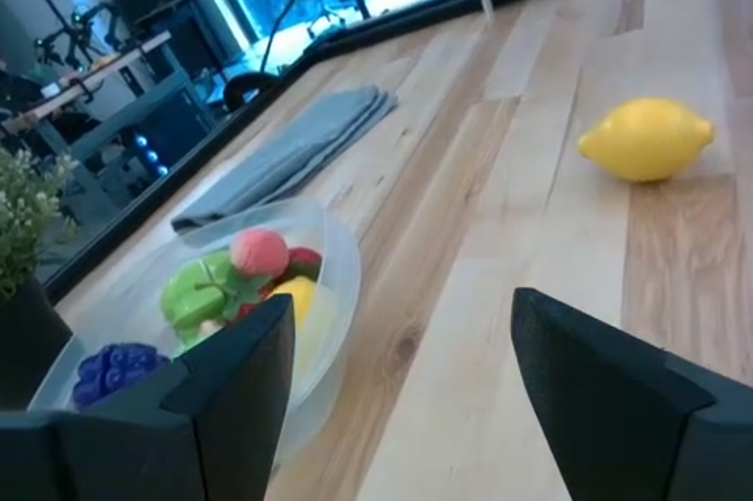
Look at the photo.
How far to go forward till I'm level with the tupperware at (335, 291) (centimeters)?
12.7cm
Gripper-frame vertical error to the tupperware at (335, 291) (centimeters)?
down by 6.1cm
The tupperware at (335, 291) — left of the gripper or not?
yes
